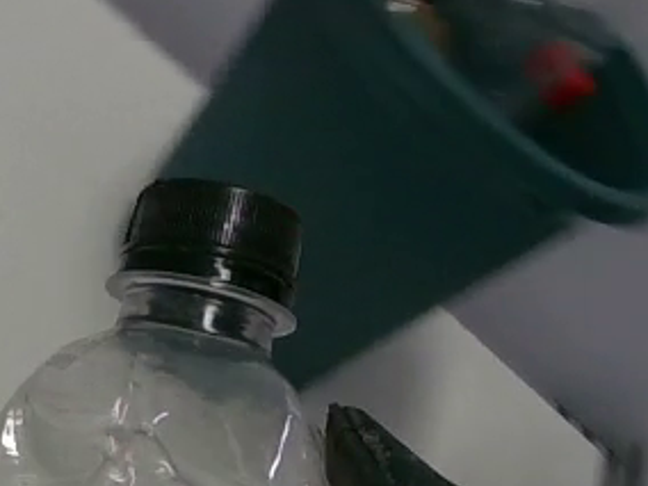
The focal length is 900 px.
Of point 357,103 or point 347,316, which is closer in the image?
point 357,103

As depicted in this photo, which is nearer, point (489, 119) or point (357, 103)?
point (489, 119)

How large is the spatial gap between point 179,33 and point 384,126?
0.406 meters

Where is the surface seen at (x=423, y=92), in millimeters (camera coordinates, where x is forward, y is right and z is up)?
(372, 38, 59)

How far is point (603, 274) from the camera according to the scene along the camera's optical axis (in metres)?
0.759

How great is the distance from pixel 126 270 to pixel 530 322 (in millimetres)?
696

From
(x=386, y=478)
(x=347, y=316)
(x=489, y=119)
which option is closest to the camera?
(x=386, y=478)

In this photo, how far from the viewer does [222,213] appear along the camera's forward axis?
0.451 ft

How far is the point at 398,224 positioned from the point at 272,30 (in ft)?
0.368

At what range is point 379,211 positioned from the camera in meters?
0.420

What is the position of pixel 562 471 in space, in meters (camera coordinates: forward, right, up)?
(0.710, 0.181, -0.176)

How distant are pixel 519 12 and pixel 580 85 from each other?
15.6 centimetres

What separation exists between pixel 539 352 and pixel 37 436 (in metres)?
0.733

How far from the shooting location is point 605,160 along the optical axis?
512 mm

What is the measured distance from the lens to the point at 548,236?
422mm

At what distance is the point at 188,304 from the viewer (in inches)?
5.25

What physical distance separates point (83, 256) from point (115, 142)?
0.106 metres

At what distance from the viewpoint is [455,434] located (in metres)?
0.648

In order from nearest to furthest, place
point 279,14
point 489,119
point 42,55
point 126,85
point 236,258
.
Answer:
point 236,258 < point 489,119 < point 279,14 < point 42,55 < point 126,85

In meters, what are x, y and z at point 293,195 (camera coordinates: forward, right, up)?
(0.439, -0.016, 0.023)

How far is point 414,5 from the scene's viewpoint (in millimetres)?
528

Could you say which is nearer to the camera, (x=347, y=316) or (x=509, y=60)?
(x=509, y=60)

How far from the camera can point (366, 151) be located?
405mm
